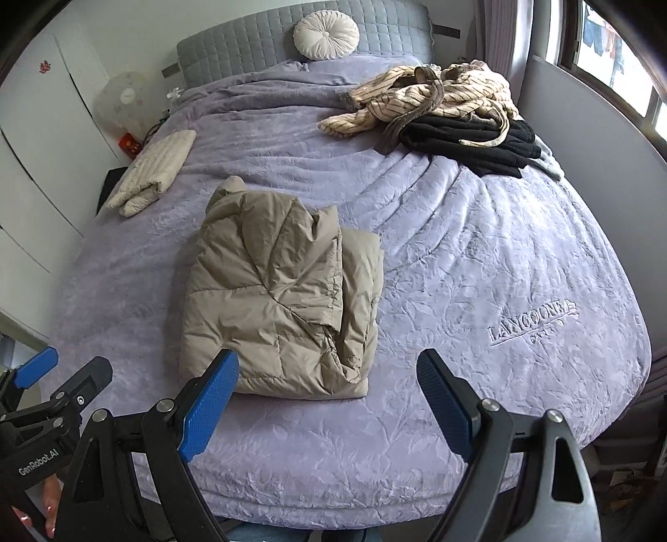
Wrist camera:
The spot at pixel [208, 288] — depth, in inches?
14.1 in
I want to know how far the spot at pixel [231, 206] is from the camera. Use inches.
16.1 in
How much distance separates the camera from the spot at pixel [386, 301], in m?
0.382 m
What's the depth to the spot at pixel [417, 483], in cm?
23.0 cm
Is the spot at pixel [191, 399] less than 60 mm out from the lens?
no
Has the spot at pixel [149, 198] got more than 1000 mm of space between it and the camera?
no
